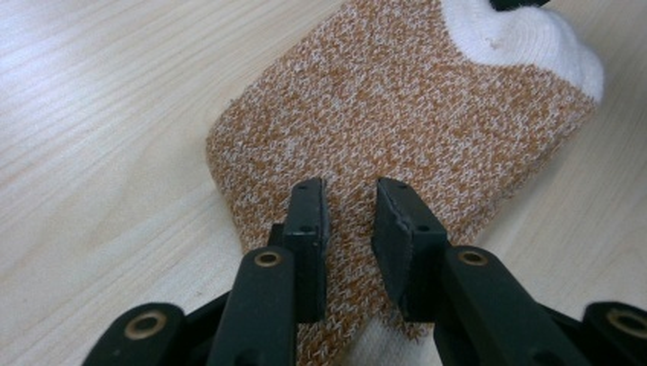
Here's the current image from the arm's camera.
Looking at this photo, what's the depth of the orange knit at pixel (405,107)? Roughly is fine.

12 centimetres

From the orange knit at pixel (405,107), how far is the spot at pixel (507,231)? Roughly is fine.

8 centimetres

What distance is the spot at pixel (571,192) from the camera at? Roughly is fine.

17 centimetres

